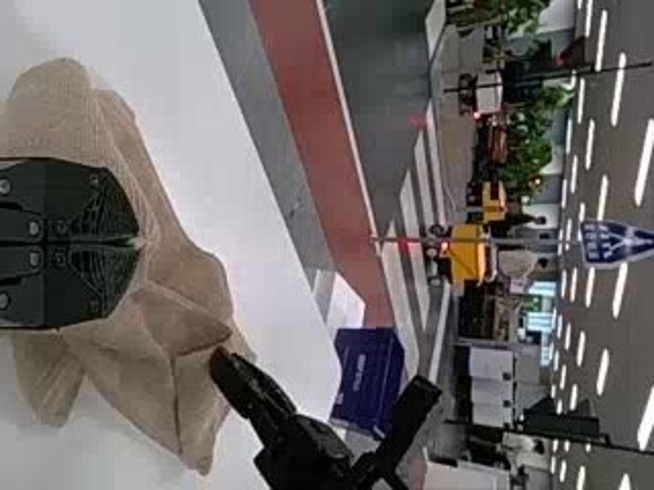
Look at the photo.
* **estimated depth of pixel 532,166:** 8.91 metres.
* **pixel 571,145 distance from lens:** 8.86 metres.
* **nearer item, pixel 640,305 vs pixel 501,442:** Pixel 640,305.
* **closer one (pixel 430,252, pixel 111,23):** Pixel 111,23.
